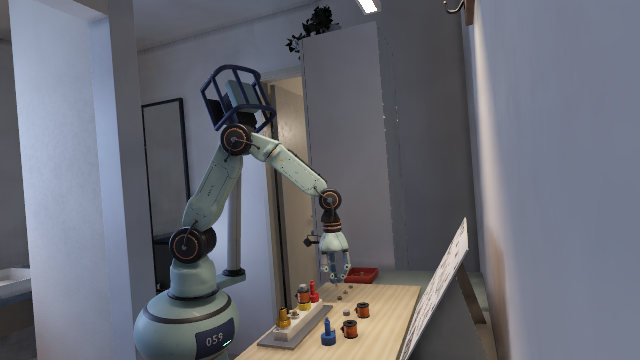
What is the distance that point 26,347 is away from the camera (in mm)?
2062

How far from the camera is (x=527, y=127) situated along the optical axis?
0.948 ft

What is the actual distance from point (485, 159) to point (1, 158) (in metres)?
3.01

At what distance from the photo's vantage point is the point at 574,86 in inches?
6.55

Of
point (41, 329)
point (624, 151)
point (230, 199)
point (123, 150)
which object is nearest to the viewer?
point (624, 151)

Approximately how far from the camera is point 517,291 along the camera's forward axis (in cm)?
43.2

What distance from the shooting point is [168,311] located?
1.11 m

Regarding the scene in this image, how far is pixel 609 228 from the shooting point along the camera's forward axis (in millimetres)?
138

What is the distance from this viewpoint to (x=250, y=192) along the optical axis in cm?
252.3

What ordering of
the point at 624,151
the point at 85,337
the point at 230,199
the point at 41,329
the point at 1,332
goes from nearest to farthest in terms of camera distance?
the point at 624,151, the point at 230,199, the point at 85,337, the point at 41,329, the point at 1,332

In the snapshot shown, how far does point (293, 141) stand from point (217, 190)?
1.68 m

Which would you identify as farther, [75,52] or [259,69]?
[259,69]

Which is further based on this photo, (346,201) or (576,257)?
(346,201)

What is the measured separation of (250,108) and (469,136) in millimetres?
1313

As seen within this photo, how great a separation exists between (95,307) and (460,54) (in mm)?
2202

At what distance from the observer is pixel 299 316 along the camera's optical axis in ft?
3.04

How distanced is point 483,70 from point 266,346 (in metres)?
0.77

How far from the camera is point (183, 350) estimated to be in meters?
1.07

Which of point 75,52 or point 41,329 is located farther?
point 41,329

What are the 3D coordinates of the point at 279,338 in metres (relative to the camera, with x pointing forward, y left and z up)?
(0.855, 0.097, -0.381)

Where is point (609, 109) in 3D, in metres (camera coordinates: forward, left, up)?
(0.130, -0.106, 0.026)

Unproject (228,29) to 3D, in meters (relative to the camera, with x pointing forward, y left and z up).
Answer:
(2.547, 0.655, 1.078)

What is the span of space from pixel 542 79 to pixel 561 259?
4.43 inches
